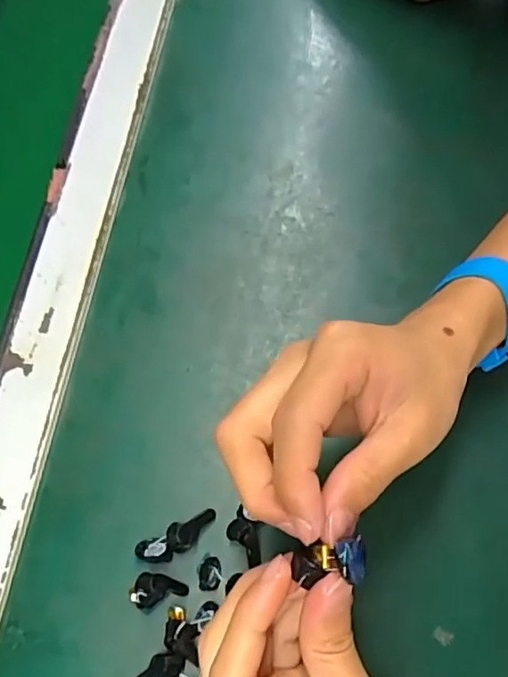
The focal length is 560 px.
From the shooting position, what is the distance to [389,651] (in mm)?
271

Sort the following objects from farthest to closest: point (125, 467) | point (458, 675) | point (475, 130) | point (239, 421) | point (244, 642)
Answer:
point (475, 130), point (125, 467), point (458, 675), point (239, 421), point (244, 642)

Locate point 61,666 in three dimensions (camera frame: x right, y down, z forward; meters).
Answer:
(-0.102, 0.174, 0.278)

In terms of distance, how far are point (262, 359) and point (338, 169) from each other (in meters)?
0.16

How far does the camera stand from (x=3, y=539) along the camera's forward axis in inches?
12.21

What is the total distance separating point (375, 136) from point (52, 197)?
233 mm

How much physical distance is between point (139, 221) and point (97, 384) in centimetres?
12.1

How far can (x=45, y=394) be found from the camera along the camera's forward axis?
0.35 m

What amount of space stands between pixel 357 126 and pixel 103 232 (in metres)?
0.20

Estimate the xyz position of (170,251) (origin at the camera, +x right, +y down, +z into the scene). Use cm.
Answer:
(-5.4, -5.3, 40.1)

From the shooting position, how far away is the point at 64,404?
13.65 inches

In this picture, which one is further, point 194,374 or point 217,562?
point 194,374

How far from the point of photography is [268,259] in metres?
0.39

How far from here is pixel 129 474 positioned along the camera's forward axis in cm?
32.7

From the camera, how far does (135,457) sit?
0.33 m

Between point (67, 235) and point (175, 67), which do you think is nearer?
point (67, 235)

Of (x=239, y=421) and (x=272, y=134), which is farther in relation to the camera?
(x=272, y=134)

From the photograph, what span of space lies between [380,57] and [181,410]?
1.062 feet

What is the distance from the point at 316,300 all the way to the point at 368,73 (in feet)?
0.66

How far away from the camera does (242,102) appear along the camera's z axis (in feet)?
1.50

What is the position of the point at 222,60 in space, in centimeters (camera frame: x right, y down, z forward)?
(-2.0, -19.9, 47.2)

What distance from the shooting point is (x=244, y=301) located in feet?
1.25

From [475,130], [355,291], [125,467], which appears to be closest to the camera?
[125,467]
